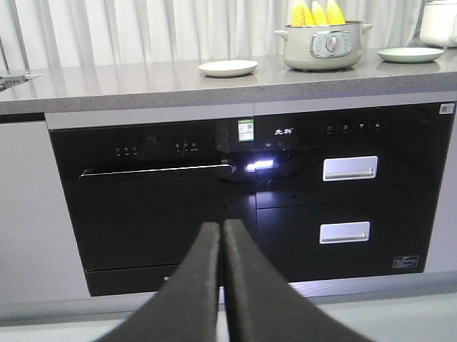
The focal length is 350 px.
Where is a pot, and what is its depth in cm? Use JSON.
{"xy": [323, 46], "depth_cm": 103.3}
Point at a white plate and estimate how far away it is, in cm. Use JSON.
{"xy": [386, 53], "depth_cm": 117.5}
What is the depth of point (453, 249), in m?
1.23
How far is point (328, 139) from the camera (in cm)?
105.5
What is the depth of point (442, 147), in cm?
107.6
